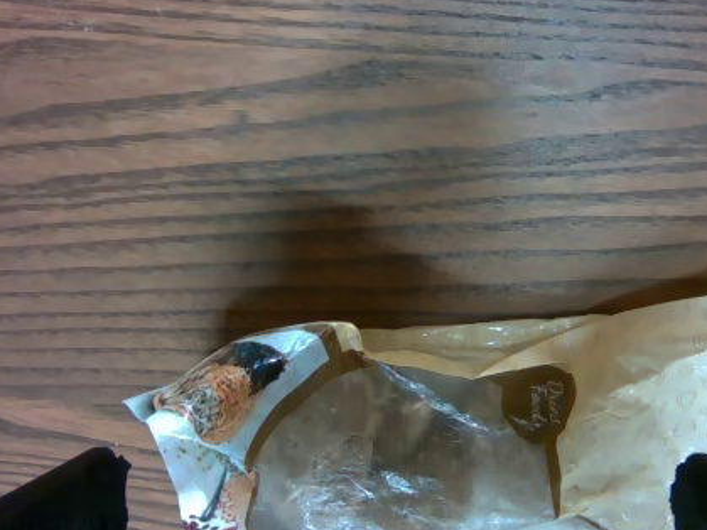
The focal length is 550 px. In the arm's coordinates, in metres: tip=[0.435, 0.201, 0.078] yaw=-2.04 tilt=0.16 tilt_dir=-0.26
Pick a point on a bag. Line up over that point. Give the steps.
Bag: at (387, 451)
Going straight down, the gripper lands at: (421, 349)
Offset right in the picture: about -0.008 m
Offset up in the picture: about -0.023 m
Picture right, in the arm's axes = (cos(yaw), sin(yaw)) = (cos(-2.04), sin(-2.04)) = (-0.452, -0.892)
Picture up, in the arm's axes = (-sin(yaw), cos(yaw)) = (0.892, -0.452)
Move = offset right * picture right + offset up * picture up = -0.008 * (-0.452, -0.892) + (-0.023) * (0.892, -0.452) = (-0.017, 0.018) m
Target = tip + move = (0.435, 0.201) + (-0.017, 0.018) = (0.418, 0.219) m
Length of the move = sqrt((-0.017)^2 + 0.018^2) = 0.025 m
Lined up already (within 0.02 m)? 0.025 >= 0.02, so no
